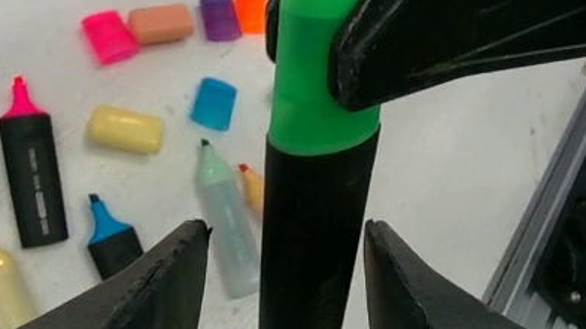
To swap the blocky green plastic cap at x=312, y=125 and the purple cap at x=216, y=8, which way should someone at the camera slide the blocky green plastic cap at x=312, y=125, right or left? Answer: Left
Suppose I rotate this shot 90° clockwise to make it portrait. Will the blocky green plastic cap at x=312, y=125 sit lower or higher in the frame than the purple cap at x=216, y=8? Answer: Lower
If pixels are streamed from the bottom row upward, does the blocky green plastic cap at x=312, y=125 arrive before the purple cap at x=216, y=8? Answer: Yes
